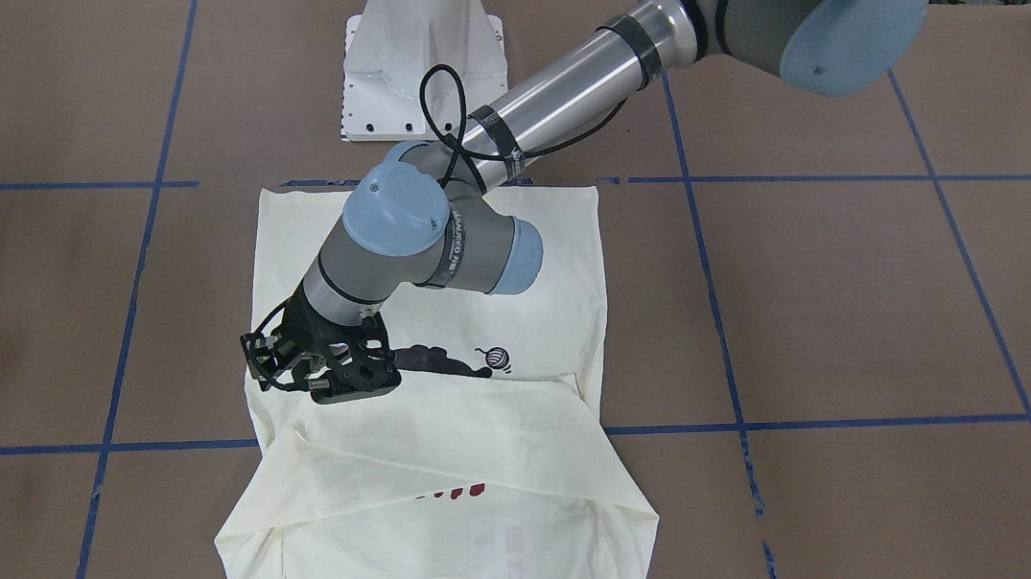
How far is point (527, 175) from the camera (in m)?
1.014
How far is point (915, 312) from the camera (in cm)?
94.2
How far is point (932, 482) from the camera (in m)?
0.843
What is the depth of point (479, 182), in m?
0.687
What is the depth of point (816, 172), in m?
1.041
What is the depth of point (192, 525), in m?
0.777
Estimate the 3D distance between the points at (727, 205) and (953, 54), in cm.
58.9
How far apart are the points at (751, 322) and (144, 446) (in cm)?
81.4
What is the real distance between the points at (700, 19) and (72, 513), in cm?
88.3
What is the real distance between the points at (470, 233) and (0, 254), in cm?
73.6
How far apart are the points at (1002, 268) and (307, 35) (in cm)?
115.0
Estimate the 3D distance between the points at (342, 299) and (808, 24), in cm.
47.2
